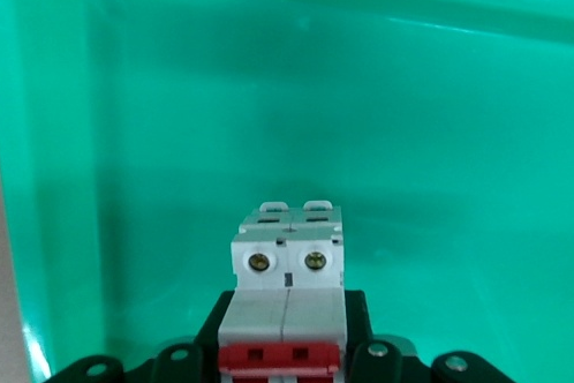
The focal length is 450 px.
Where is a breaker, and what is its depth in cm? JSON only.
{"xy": [284, 325], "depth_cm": 12.5}
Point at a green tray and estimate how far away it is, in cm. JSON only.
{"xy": [191, 69], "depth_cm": 18.8}
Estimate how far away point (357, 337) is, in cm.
12.6
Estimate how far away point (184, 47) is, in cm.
18.5
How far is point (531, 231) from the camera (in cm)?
20.2
